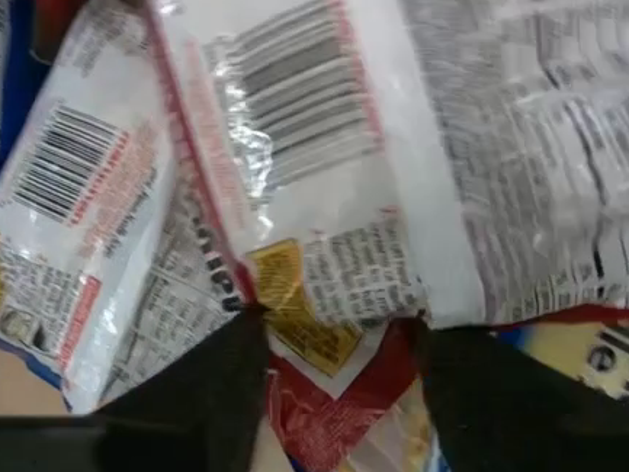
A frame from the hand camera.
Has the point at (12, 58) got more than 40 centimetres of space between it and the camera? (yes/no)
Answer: No
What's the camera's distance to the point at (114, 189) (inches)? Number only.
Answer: 5.1
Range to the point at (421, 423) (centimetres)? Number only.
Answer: 11.9
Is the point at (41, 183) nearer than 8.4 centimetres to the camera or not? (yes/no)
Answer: No
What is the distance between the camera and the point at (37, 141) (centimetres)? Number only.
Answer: 13.5
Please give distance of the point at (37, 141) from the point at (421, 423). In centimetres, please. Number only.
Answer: 13.3
